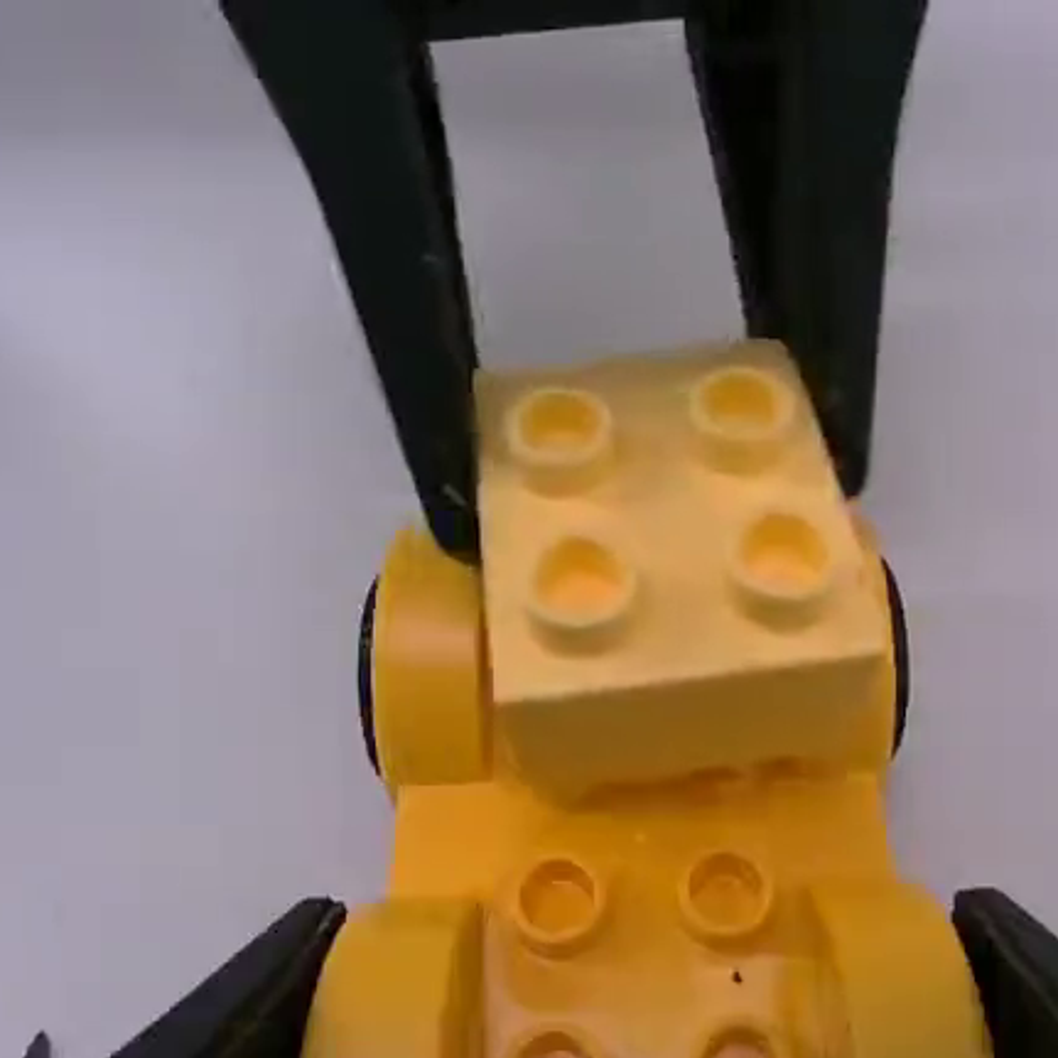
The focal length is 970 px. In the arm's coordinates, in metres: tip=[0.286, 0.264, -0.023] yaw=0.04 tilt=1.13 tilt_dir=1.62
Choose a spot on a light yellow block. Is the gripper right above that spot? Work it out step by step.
Light yellow block: at (651, 529)
Where the gripper would land: (660, 953)
Error right in the image ~ 0.000 m
Error up in the image ~ 0.027 m
Image right, in the arm's axes = (cos(yaw), sin(yaw)) = (cos(0.04), sin(0.04)) = (0.999, 0.040)
Image up, in the arm's axes = (-sin(yaw), cos(yaw)) = (-0.040, 0.999)
Move = error right * image right + error up * image up = 0.000 * (0.999, 0.040) + 0.027 * (-0.040, 0.999) = (-0.001, 0.027) m
Goal = tip + move = (0.286, 0.264) + (-0.001, 0.027) = (0.285, 0.291) m
Length of the move = sqrt((-0.001)**2 + 0.027**2) = 0.027 m
Lined up (within 0.02 m)? 0.027 >= 0.02, so no
